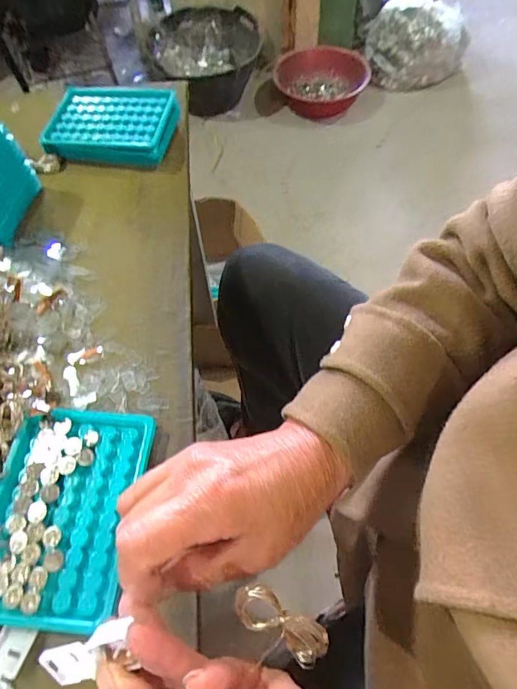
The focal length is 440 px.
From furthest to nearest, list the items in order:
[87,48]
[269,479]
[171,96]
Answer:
[87,48] → [171,96] → [269,479]

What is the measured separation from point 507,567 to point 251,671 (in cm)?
12.3

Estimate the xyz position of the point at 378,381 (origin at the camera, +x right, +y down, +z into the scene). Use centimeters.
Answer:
(7.1, 2.2, 26.0)

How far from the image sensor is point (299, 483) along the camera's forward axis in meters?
0.231

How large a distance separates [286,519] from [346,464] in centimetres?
5.0

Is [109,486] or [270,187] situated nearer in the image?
[109,486]

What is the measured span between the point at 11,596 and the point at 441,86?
2006mm

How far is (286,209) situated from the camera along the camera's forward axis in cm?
164.6

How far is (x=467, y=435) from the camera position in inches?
8.50

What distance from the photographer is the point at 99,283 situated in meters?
0.385

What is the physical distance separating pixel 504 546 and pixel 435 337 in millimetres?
125

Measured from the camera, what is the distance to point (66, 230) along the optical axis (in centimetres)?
41.5

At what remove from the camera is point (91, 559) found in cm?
26.7

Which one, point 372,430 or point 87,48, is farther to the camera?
point 87,48

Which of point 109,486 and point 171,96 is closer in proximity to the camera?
point 109,486

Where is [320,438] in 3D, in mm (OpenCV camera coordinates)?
(35, 54, 248)

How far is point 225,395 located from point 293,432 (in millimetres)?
595

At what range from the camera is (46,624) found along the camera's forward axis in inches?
9.72

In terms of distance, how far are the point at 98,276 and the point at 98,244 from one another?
0.039m

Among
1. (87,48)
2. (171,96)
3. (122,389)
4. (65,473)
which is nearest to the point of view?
(65,473)

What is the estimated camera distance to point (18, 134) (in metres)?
1.806

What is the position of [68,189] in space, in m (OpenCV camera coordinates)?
(-0.194, -0.158, 0.444)

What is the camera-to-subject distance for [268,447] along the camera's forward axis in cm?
24.5
